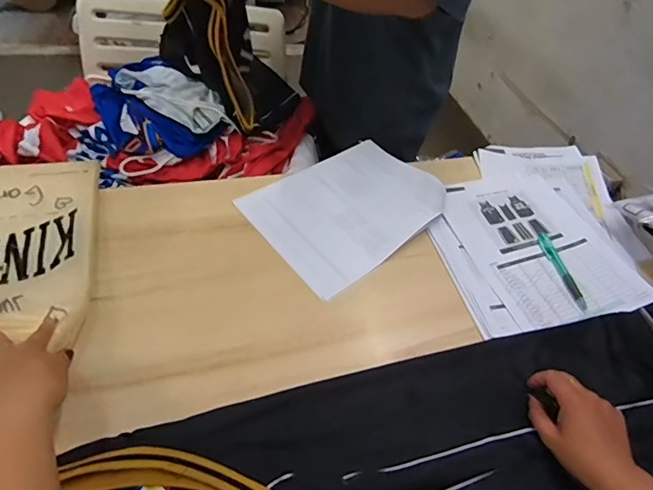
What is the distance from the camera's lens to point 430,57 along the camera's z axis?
2.573ft

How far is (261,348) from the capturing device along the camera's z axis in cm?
54.7

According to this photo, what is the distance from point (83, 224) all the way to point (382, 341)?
0.42 metres

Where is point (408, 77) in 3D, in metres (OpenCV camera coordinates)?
(0.143, -0.291, 0.780)

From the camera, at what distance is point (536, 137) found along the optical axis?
203.3 centimetres

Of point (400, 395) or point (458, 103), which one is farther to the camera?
point (458, 103)

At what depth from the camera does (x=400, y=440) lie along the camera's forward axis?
0.47 metres

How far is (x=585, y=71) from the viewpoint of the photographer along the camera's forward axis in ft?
4.85

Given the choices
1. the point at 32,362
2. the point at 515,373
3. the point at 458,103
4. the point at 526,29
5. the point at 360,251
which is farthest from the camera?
the point at 458,103

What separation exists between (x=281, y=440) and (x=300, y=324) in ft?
0.48

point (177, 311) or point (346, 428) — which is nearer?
point (346, 428)

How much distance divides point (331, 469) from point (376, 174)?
1.516 feet

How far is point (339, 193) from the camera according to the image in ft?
2.37

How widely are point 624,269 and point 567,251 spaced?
0.268ft

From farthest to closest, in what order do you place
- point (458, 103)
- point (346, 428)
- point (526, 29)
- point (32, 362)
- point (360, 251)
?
point (458, 103) → point (526, 29) → point (360, 251) → point (346, 428) → point (32, 362)

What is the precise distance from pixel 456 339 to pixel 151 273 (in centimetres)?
39.9

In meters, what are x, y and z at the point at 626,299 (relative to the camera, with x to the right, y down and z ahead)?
(0.411, 0.075, 0.594)

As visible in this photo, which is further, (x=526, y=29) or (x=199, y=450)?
(x=526, y=29)

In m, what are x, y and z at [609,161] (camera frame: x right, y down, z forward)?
(0.965, -0.283, 1.482)

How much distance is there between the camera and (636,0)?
1298 mm

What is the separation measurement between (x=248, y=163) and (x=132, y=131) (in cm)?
22.6

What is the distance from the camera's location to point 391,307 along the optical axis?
1.933ft

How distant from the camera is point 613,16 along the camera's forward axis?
137.6 centimetres
